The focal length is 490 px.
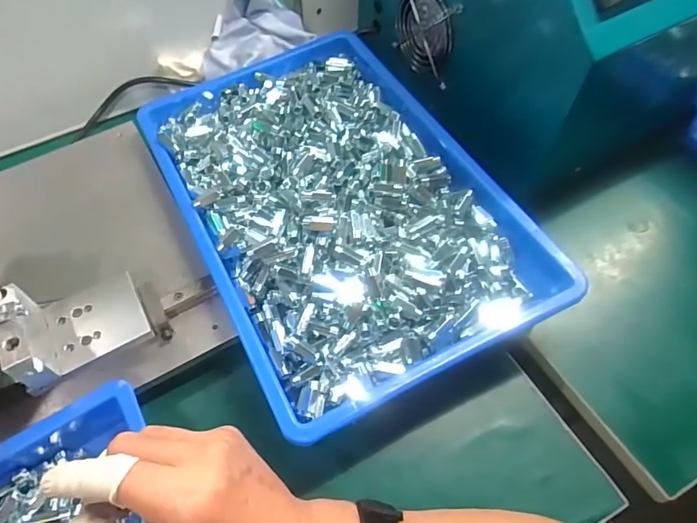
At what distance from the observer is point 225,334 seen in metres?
0.39

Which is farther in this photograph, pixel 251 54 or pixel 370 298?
pixel 251 54

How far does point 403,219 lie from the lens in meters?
0.42

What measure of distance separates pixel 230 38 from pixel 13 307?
36.8cm

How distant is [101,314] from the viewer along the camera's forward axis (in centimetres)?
35.5

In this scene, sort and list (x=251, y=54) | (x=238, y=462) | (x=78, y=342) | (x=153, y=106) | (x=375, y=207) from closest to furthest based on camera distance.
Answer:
(x=238, y=462)
(x=78, y=342)
(x=375, y=207)
(x=153, y=106)
(x=251, y=54)

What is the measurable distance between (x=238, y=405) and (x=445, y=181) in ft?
0.85

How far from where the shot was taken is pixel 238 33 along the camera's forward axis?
53.4 cm

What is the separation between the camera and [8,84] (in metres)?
0.48

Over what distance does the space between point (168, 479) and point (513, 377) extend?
0.894 ft

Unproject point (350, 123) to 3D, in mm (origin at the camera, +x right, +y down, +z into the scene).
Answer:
(2, -128, 455)

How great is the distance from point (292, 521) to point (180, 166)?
0.31m

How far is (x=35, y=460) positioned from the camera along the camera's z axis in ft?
1.11

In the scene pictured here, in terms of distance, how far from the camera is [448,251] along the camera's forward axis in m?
0.39

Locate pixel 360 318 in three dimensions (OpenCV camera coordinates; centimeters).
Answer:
(0.9, 4.4, 37.5)

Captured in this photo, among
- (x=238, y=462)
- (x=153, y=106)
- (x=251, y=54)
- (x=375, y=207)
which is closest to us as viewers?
(x=238, y=462)

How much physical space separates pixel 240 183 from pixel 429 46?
0.764ft

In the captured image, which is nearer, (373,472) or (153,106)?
(373,472)

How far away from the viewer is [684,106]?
0.51 m

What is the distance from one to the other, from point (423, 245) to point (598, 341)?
0.17 m

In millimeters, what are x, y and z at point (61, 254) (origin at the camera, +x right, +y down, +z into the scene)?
(-256, -6, 417)

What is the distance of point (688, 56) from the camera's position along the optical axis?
543mm
